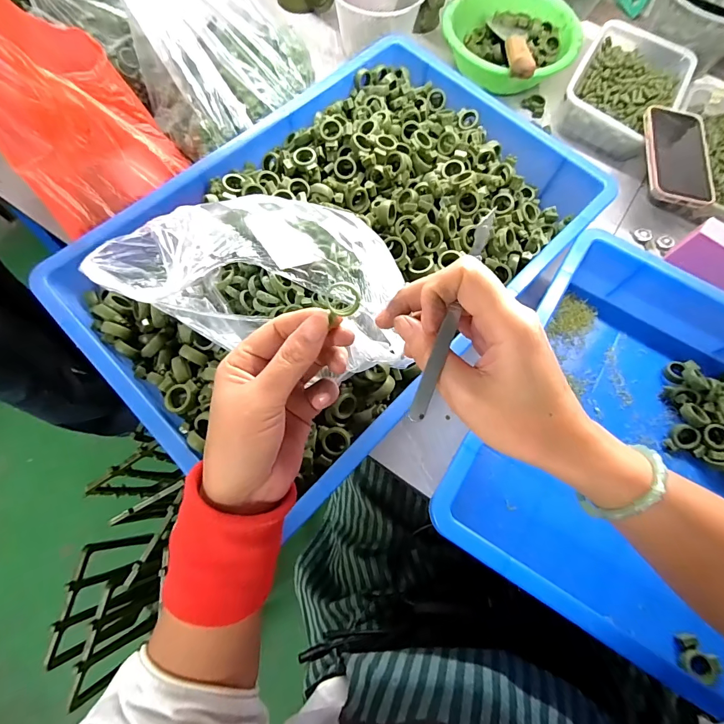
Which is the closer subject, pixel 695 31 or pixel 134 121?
pixel 134 121

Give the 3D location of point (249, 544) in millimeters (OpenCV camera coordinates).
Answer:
(-70, 113, 237)

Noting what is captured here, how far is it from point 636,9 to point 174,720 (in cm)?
115.2

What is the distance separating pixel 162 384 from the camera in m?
0.357

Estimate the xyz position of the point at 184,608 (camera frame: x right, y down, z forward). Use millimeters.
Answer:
(-113, 157, 244)

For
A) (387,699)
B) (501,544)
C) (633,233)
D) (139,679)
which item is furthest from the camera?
(633,233)

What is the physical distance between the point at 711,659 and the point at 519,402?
1.235 ft

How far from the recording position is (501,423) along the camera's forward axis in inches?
8.05

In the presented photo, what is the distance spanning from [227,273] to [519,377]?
0.887 ft

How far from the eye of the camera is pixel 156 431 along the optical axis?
34.3cm

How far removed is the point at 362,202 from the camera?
1.435ft

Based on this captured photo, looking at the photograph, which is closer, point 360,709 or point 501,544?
point 360,709

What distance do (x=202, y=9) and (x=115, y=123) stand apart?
19.1 cm

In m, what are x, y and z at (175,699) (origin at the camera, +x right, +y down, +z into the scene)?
(-0.121, 0.219, 0.248)

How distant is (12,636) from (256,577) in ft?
4.506

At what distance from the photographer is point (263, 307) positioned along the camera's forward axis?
33.1 cm

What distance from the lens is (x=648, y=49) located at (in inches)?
24.10

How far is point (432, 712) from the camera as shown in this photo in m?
0.260

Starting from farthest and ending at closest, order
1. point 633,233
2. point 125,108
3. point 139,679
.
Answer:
point 633,233, point 125,108, point 139,679

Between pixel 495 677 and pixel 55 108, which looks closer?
pixel 495 677

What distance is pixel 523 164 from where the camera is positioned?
525 millimetres

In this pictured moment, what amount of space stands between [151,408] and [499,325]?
0.313m

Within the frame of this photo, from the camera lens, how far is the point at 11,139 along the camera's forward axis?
371 mm
